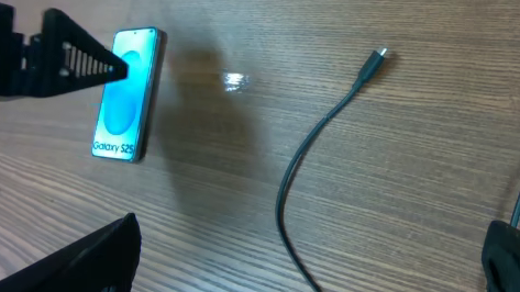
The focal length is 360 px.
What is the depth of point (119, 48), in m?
0.398
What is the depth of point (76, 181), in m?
0.392
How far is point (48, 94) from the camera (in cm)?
25.7
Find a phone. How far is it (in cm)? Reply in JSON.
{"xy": [129, 94], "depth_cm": 37.5}
